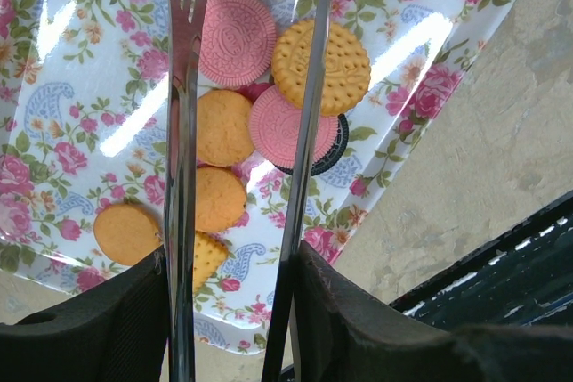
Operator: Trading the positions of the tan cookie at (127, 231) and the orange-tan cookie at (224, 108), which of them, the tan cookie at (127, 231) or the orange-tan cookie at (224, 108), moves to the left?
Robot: The orange-tan cookie
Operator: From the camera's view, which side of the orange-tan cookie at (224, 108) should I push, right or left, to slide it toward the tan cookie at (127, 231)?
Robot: Right
